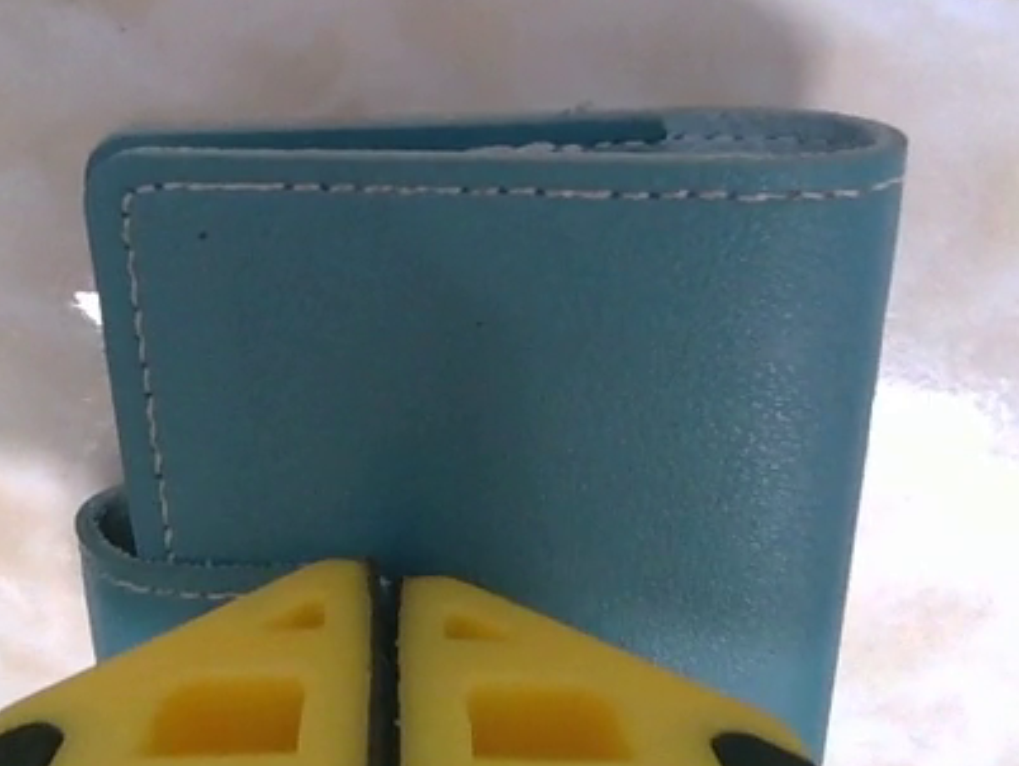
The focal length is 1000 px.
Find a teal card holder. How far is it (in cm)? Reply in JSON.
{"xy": [551, 363], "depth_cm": 8.4}
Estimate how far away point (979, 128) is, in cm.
9.9
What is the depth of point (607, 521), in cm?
8.9
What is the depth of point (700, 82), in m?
0.098
